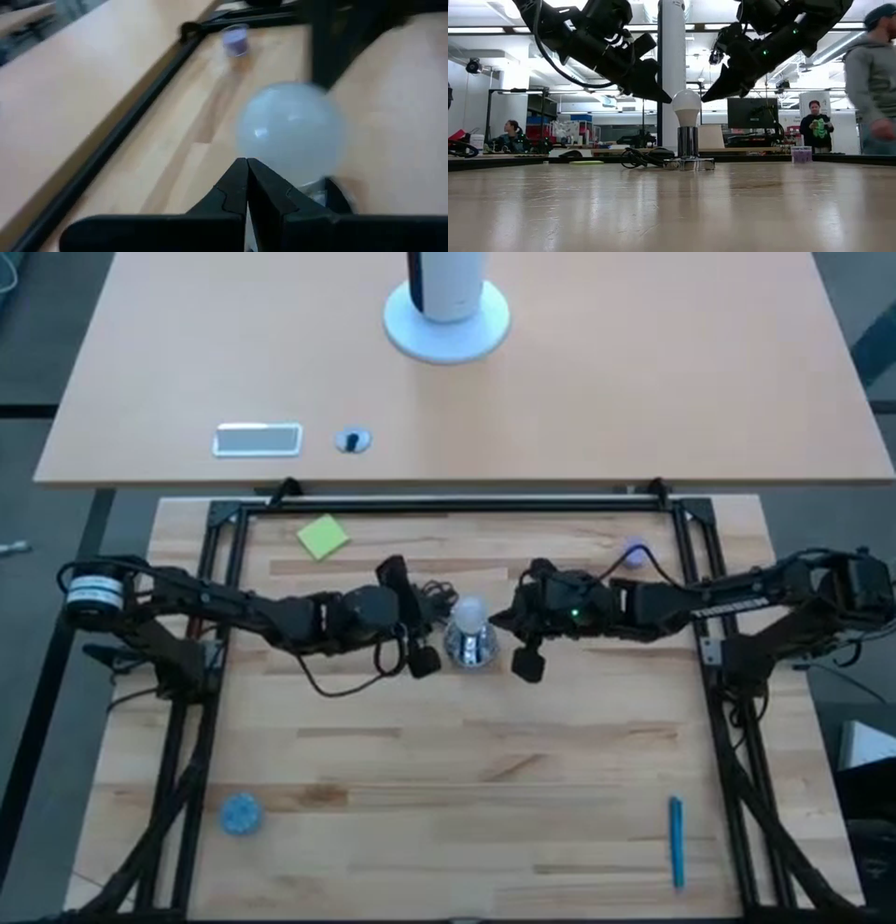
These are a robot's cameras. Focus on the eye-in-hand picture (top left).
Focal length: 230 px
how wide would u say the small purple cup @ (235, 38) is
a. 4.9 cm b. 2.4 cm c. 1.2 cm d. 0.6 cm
a.
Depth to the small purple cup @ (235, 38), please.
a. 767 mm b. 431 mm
b.
